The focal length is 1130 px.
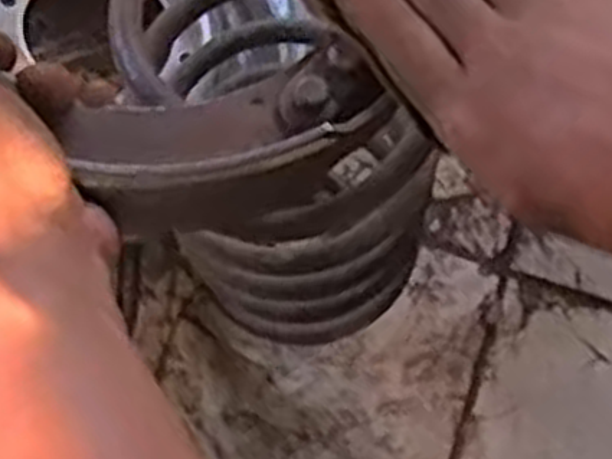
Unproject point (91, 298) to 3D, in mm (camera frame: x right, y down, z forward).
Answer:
(-60, 19, 314)

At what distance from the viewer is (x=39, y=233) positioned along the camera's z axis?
312mm

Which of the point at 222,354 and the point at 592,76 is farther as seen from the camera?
the point at 222,354

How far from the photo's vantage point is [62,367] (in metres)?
0.286

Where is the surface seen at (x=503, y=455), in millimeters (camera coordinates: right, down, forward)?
(116, 133, 679)

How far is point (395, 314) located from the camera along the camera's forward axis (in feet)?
2.282

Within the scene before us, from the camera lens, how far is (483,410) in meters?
0.686

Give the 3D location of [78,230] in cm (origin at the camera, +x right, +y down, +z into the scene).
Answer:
(-6.7, 0.0, 33.2)

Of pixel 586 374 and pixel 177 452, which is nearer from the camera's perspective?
pixel 177 452

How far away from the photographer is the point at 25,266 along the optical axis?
30.2cm

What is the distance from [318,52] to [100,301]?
121 mm

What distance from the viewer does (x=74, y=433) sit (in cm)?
27.7

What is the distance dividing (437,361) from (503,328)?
4.6 centimetres

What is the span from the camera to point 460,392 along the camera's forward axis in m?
0.686

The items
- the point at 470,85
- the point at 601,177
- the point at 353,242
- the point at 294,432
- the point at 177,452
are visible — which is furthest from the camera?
the point at 294,432

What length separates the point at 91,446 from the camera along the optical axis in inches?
10.86

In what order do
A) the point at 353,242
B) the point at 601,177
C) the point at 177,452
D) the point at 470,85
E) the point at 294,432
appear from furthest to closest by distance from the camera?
the point at 294,432 → the point at 353,242 → the point at 470,85 → the point at 601,177 → the point at 177,452

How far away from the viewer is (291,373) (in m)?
0.683

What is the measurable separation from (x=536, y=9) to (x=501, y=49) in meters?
0.020

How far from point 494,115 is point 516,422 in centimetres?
37.4

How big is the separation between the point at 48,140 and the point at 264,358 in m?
0.377

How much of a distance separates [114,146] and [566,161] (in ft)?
0.473
